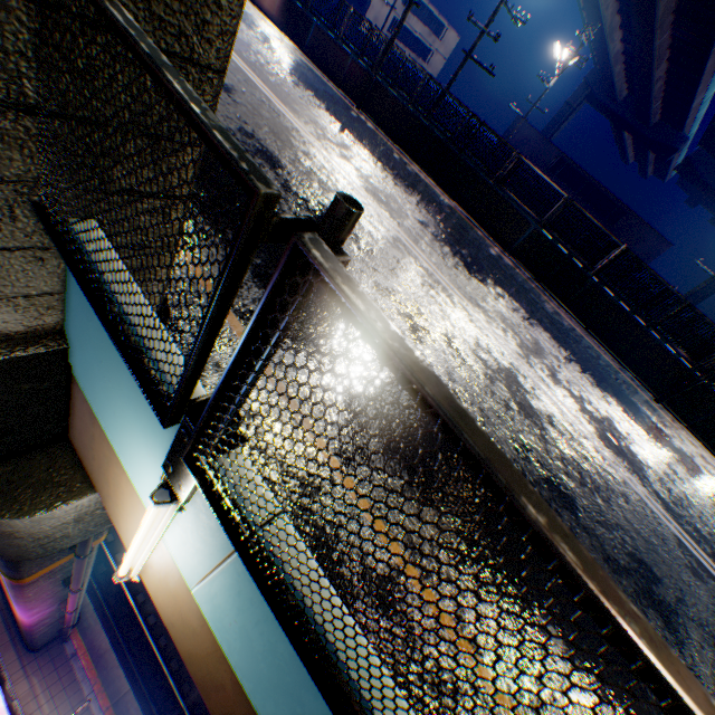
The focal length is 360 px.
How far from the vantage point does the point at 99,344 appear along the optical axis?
7.50ft

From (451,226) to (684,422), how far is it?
10190mm

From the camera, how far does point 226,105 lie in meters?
8.07

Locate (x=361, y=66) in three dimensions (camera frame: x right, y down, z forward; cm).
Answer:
(17, -1279, 1571)

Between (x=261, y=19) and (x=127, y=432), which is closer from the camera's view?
(x=127, y=432)

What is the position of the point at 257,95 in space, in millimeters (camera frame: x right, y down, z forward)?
(-2712, -7105, 9695)

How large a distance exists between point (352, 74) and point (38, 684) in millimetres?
26283

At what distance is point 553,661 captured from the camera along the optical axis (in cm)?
359

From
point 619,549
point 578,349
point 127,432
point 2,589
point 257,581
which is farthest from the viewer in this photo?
point 2,589

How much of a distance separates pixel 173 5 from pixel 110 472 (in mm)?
3188

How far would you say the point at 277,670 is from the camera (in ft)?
6.09

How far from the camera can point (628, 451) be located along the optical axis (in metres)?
8.05

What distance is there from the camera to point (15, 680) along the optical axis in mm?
11859

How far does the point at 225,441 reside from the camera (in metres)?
1.72

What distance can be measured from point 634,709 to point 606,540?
2.09 m

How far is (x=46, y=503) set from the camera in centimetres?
326

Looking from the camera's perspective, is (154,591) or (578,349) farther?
(578,349)

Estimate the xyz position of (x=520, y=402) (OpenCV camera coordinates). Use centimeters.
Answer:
(305, 85, 671)

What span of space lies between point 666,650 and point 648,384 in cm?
1507

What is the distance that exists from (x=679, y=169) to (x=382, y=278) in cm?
6344

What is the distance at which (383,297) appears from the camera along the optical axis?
21.1ft

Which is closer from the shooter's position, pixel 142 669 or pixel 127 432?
pixel 127 432

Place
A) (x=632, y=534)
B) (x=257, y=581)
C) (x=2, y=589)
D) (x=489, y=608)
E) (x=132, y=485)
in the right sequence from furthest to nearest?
(x=2, y=589) > (x=632, y=534) > (x=489, y=608) > (x=132, y=485) > (x=257, y=581)
